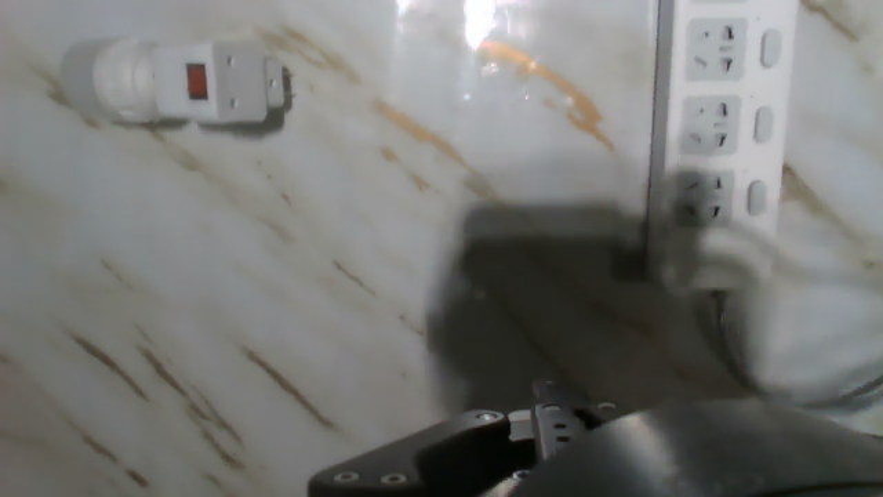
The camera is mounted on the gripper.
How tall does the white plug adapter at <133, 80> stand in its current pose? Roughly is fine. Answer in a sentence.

Its top is 8 cm up.

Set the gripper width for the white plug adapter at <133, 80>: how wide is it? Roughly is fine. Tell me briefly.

Around 4 cm, I'd say.

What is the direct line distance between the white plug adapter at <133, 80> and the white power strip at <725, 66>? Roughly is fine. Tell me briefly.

Looks like 34 cm.

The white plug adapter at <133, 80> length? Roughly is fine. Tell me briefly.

Around 13 cm, longest side.

